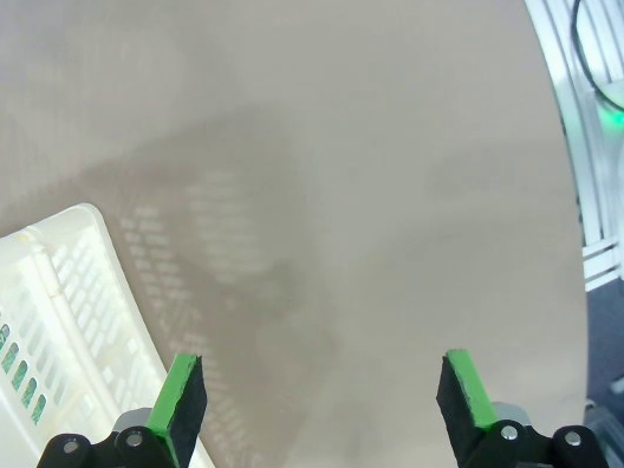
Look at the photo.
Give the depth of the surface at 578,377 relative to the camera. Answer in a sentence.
From where the picture was taken, the surface at 578,377 is about 335 millimeters away.

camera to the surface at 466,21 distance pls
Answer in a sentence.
Along the camera's viewing axis, the surface at 466,21 is 268 millimeters out.

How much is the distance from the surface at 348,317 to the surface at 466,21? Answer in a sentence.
The distance of the surface at 348,317 from the surface at 466,21 is about 236 millimeters.

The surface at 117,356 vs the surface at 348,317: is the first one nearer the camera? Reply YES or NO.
YES

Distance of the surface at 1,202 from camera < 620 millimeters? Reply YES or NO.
YES

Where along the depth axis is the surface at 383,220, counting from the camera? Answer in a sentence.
The surface at 383,220 has a depth from the camera of 303 millimeters.

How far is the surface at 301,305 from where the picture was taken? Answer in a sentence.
From the lens, the surface at 301,305 is about 318 millimeters away.

